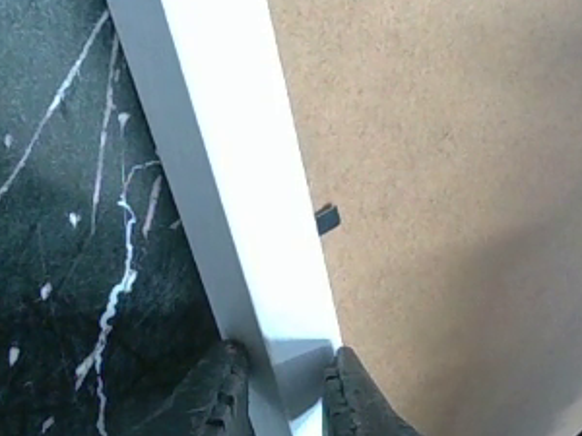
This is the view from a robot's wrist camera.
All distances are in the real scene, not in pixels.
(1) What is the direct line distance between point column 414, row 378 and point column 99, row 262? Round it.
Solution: Approx. 0.09 m.
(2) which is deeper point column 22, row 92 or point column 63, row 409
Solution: Point column 63, row 409.
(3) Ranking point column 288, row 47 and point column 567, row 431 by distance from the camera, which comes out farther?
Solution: Point column 567, row 431.
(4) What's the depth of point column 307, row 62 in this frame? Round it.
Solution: Approx. 0.13 m.
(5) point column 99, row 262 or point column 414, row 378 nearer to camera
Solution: Point column 99, row 262.
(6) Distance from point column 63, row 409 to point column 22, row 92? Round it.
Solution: Approx. 0.05 m.
